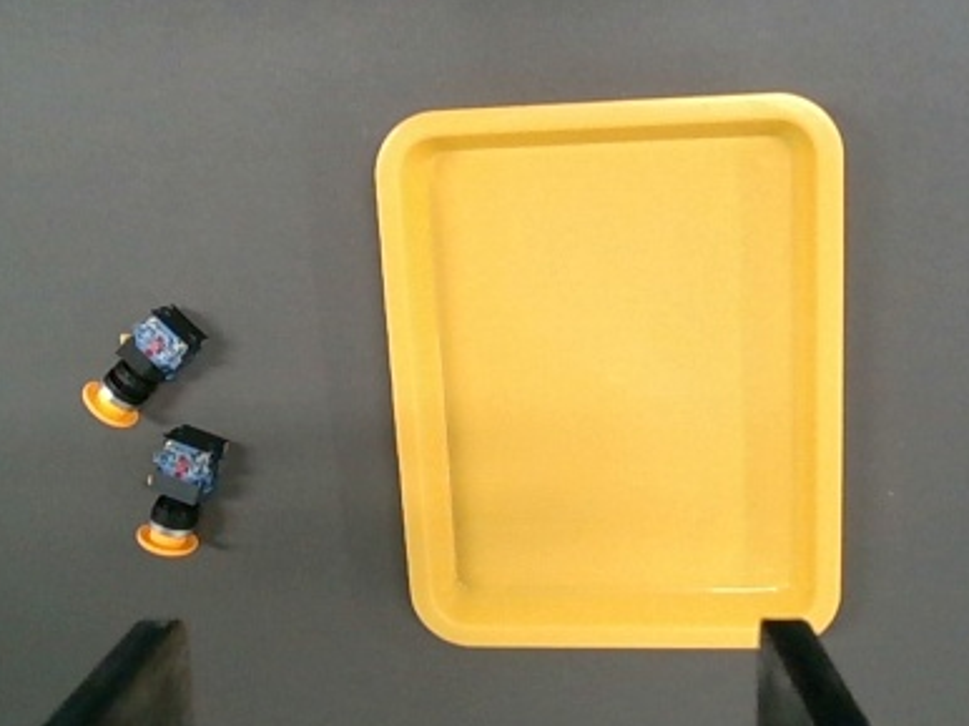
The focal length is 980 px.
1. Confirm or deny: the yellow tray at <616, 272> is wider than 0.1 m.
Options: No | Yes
Yes
